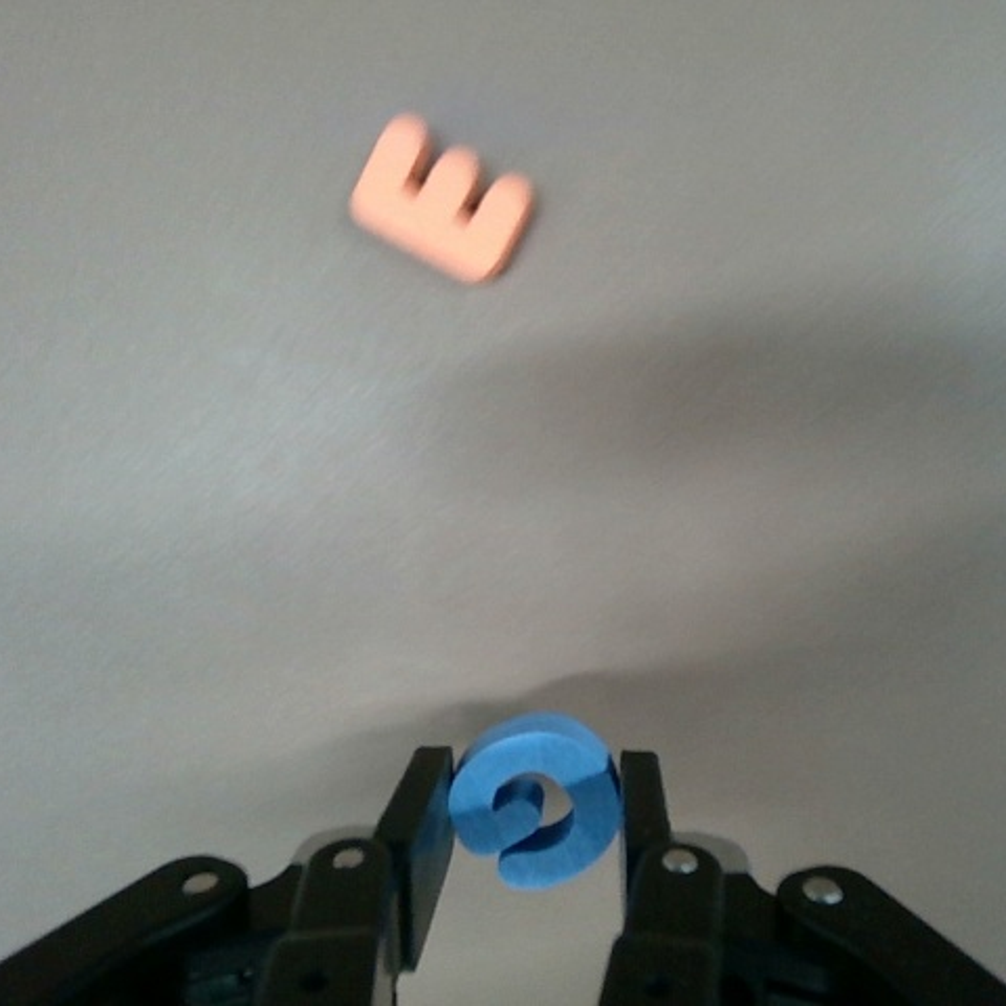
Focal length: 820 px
Judging by the image, how wide do you think the blue letter is, in cm? Answer in a sentence. Answer: I'd estimate 3.3 cm.
